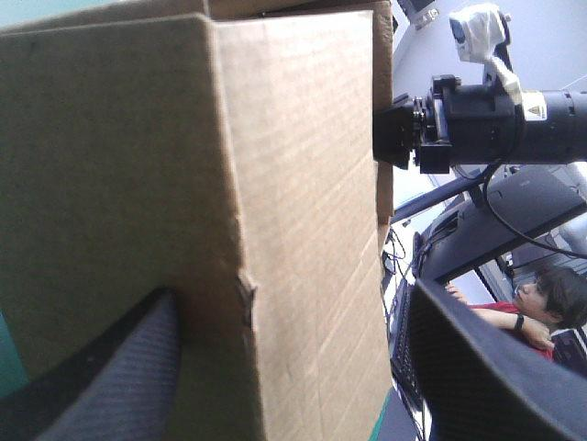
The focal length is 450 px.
- How far is the surface at (65, 269) to the surface at (163, 29)?
- The distance from the surface at (65, 269) to the surface at (163, 29) is 7.9 cm.
- Compute the depth difference, the surface at (65, 269) minus the surface at (422, 288).
- How much farther the surface at (65, 269) is than the surface at (422, 288) from the camera: 2.2 cm.
- Ranking the surface at (46, 152) and the surface at (163, 29) by distance from the camera, which comes out farther?
- As for the surface at (46, 152) and the surface at (163, 29), the farther away is the surface at (46, 152).
- From the surface at (167, 314), how far is the surface at (30, 143)?
- The distance of the surface at (167, 314) from the surface at (30, 143) is about 5.8 cm.
